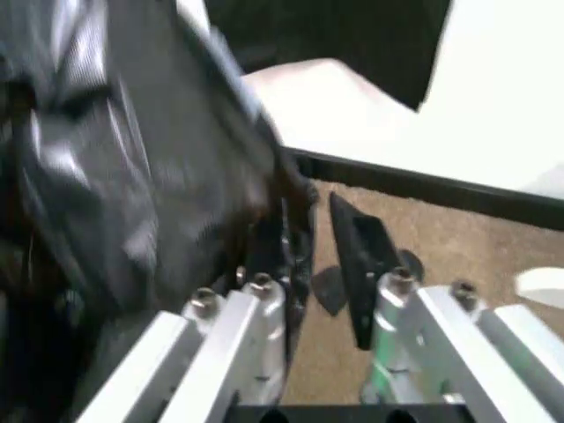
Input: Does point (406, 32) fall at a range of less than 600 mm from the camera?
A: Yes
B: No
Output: A
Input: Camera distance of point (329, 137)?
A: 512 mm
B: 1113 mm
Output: A
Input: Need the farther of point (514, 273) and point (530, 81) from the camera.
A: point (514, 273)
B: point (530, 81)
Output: A
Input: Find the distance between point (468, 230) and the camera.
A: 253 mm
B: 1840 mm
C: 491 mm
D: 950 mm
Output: C
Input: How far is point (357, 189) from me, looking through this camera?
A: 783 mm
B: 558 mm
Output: B
